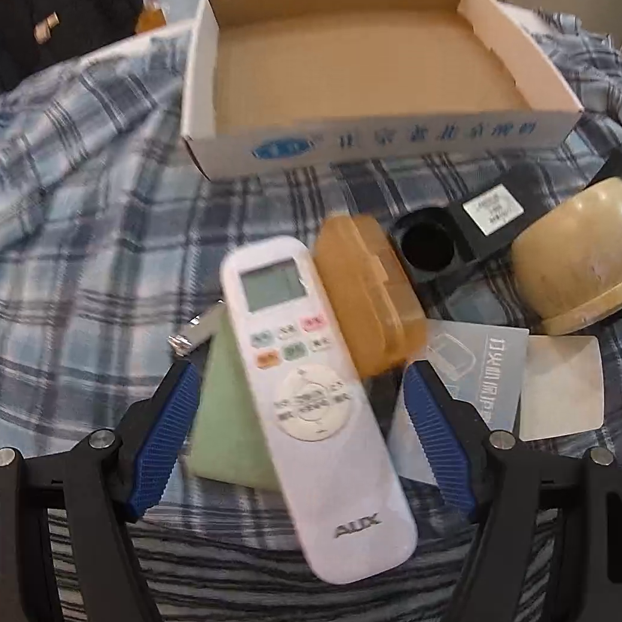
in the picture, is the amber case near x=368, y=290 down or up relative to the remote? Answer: up
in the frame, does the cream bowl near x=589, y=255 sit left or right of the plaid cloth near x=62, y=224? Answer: right
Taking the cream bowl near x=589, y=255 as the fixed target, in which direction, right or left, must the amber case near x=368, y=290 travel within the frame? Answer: right
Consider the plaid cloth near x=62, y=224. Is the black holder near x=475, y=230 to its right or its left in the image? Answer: right
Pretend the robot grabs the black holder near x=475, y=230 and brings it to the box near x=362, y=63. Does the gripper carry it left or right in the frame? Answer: left
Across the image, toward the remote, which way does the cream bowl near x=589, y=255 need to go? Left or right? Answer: left
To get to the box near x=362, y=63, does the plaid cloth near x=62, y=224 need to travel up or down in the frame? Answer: up
